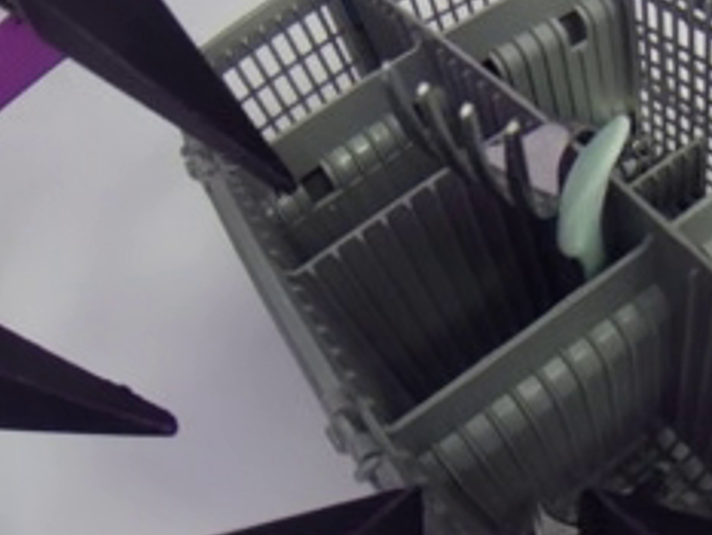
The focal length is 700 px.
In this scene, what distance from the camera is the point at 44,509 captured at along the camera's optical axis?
0.308 m

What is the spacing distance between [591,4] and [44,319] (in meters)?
0.334

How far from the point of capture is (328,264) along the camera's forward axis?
0.569 ft

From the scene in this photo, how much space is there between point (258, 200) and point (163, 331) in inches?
5.94

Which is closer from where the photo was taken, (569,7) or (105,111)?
(569,7)

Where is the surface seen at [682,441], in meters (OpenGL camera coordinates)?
(0.098, -0.053, -0.189)

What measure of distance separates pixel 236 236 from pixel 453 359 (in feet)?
0.276

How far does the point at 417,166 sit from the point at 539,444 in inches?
3.99

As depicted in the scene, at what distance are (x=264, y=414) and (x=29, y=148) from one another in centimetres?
35.4

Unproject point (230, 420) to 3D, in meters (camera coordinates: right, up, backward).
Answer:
(-0.055, -0.064, -0.291)

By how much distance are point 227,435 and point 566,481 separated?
158 millimetres

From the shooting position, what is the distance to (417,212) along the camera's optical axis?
0.573ft

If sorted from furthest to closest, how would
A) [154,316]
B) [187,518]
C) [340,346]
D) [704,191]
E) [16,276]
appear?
[16,276], [154,316], [187,518], [704,191], [340,346]

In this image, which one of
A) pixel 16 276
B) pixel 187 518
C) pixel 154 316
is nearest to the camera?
pixel 187 518

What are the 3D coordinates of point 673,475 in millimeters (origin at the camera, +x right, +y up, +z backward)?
(97, -65, -193)

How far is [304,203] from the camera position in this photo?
0.716ft

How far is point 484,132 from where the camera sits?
0.191 meters

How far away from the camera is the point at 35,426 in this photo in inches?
5.19

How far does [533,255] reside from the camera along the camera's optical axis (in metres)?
0.195

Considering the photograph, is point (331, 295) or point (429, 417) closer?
point (429, 417)

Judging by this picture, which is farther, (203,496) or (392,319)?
(203,496)

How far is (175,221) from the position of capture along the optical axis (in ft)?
1.242

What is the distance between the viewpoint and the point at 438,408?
14.0 cm
